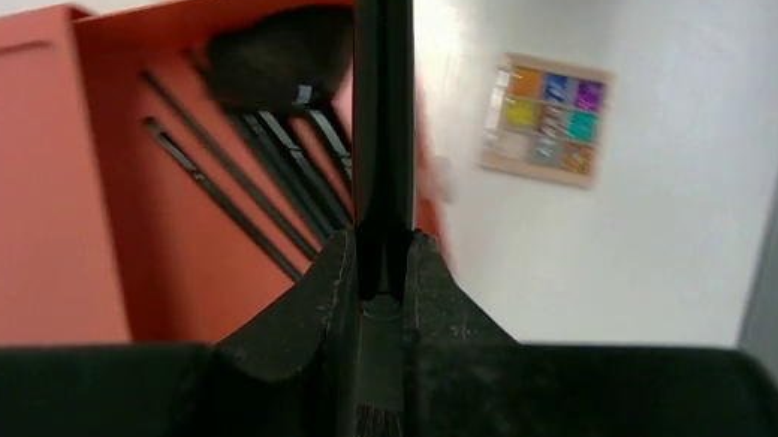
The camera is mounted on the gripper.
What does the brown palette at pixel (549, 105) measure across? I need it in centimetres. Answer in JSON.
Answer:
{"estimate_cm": 7}
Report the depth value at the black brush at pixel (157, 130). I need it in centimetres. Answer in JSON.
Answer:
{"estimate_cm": 28}
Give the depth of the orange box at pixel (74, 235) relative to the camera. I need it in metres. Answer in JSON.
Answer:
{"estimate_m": 0.22}
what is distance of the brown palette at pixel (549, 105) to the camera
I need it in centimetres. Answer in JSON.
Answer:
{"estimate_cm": 35}
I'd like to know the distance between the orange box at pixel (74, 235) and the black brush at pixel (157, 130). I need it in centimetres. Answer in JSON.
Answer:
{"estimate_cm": 8}
